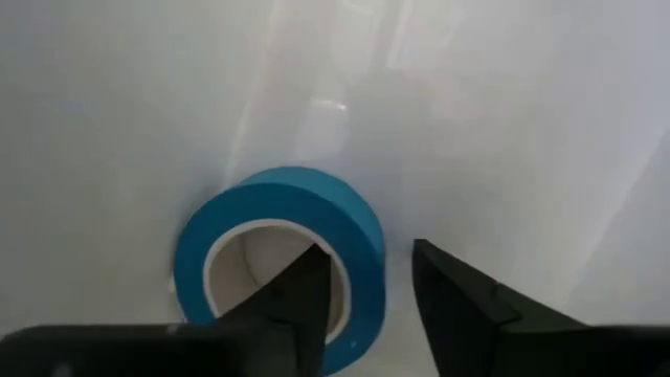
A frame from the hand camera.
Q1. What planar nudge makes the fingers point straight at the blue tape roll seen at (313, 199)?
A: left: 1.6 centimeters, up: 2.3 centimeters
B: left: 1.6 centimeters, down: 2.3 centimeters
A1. A: left: 1.6 centimeters, up: 2.3 centimeters

